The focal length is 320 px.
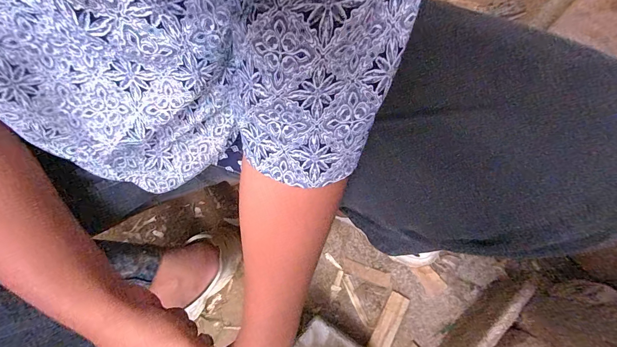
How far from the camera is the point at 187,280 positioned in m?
0.49

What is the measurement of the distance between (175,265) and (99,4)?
38.3cm

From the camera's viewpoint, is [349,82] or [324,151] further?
[324,151]

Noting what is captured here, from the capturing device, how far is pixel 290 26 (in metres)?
0.16

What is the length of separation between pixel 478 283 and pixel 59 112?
641 millimetres

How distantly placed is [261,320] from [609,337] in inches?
15.89

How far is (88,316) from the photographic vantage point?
258mm

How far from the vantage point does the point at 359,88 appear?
19.7cm

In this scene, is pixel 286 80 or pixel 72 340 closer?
pixel 286 80

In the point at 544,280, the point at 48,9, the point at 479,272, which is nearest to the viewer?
the point at 48,9

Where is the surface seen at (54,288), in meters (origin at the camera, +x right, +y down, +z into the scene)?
(-0.199, 0.090, 0.251)

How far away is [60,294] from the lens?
0.25 m

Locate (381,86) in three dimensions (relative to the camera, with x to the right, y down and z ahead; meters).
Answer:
(0.044, -0.053, 0.195)

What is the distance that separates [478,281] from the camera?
575 millimetres

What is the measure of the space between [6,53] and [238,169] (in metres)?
0.18

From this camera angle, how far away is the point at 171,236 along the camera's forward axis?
2.018 feet

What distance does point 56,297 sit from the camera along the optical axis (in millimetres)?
251

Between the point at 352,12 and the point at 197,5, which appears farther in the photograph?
the point at 197,5

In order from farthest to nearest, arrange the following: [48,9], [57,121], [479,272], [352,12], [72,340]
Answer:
1. [479,272]
2. [72,340]
3. [57,121]
4. [48,9]
5. [352,12]

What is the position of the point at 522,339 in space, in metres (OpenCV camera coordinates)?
(0.306, 0.238, 0.460)

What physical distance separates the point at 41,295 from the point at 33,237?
1.82 inches

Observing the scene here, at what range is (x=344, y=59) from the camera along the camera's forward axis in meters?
0.18

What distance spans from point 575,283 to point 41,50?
60.5cm
